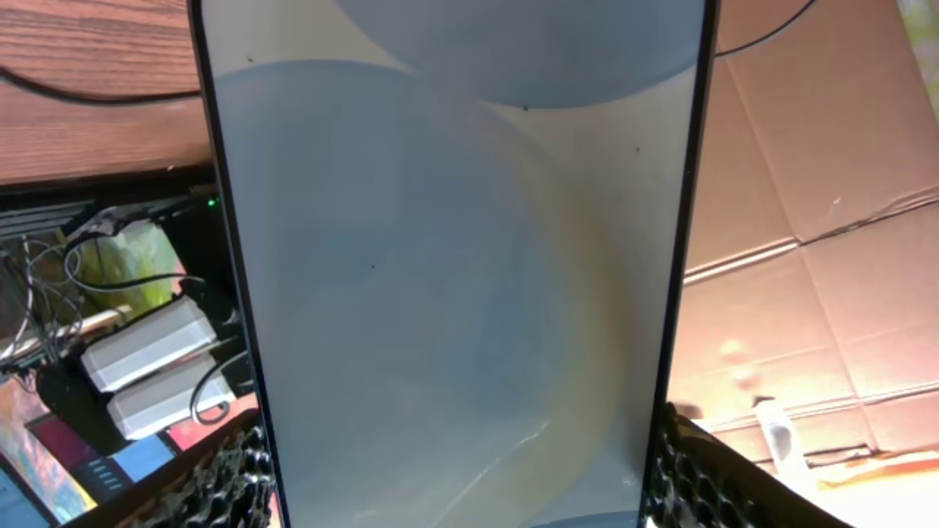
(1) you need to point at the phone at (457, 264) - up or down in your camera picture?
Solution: up
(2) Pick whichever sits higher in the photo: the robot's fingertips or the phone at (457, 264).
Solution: the phone at (457, 264)
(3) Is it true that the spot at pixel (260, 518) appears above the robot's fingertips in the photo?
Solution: no
